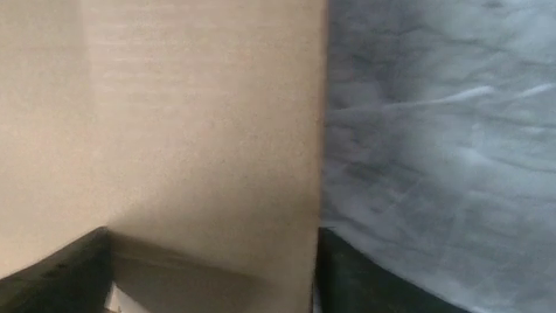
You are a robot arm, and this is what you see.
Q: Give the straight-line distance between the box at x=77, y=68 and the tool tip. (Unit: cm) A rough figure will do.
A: 10 centimetres, roughly.
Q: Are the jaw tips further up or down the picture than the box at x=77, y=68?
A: In the picture, the jaw tips appear further down.
